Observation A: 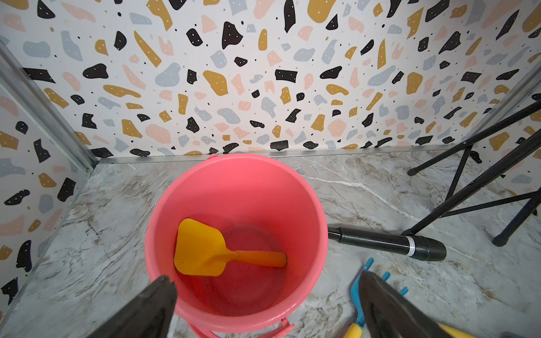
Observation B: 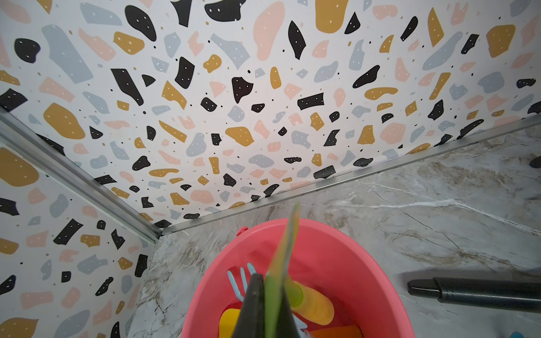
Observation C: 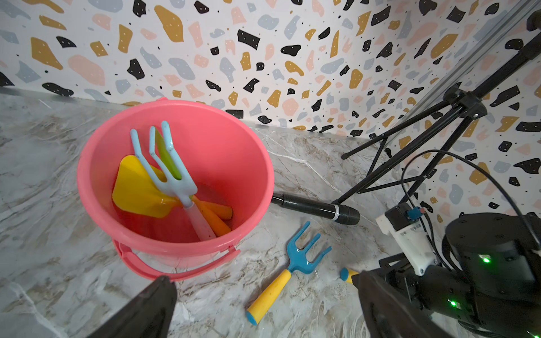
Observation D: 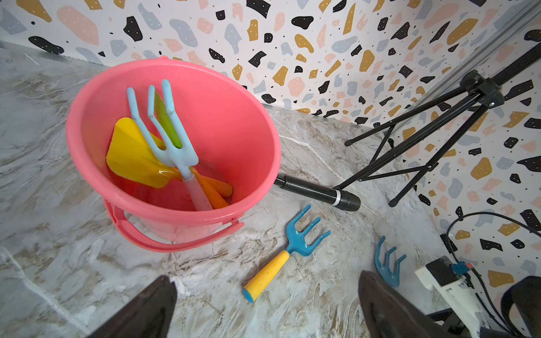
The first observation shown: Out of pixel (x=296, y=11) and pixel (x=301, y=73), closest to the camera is pixel (x=296, y=11).
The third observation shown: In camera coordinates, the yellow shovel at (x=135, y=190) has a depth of 10 inches.
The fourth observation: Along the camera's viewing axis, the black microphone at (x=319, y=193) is 17 inches out.
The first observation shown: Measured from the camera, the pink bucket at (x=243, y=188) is 13 inches away.
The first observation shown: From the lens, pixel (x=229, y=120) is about 20 inches away.
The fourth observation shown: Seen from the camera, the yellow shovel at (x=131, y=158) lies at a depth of 9 inches.
